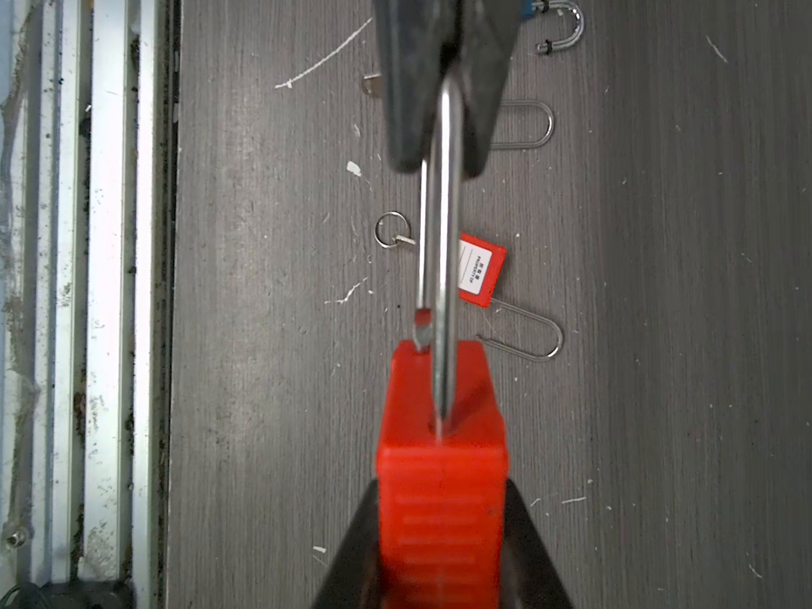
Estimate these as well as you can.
Give the end-effector-frame move to the held red lock seen at [443, 464], all three parts.
Options: right 0.1 cm, then down 2.9 cm, then back 1.5 cm | right 0.1 cm, then up 2.9 cm, then back 1.5 cm
right 0.1 cm, then up 2.9 cm, then back 1.5 cm
